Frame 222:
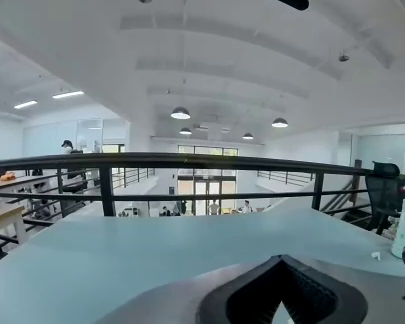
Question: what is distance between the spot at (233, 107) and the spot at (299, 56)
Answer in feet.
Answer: Around 11.1 ft.

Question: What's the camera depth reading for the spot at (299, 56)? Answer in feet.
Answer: Around 9.9 ft.

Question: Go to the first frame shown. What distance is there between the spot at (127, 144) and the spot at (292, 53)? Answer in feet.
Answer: Around 18.8 ft.

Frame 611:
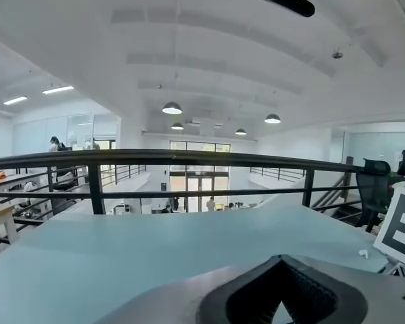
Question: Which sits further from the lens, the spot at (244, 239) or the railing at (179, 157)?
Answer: The railing at (179, 157).

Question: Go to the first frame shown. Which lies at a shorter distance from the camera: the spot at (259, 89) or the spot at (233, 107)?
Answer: The spot at (259, 89).

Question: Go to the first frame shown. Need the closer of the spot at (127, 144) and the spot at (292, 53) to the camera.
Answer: The spot at (292, 53).

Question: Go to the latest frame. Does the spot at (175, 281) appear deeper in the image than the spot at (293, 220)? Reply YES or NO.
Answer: NO.

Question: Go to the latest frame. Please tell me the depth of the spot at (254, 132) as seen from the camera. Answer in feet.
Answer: Around 21.5 ft.

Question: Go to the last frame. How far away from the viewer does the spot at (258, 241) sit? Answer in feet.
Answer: Around 1.2 ft.

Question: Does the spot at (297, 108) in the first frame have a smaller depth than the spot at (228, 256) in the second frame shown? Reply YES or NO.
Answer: NO.

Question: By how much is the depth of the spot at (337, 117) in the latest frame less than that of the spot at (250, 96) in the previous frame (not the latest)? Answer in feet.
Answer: 7.0 ft.

